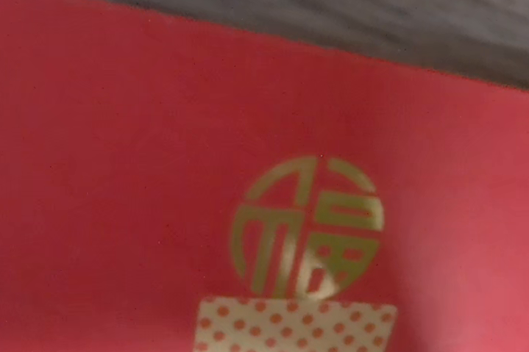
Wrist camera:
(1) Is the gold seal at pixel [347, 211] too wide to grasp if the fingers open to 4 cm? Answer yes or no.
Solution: No
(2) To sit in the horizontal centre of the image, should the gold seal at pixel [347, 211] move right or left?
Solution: Left
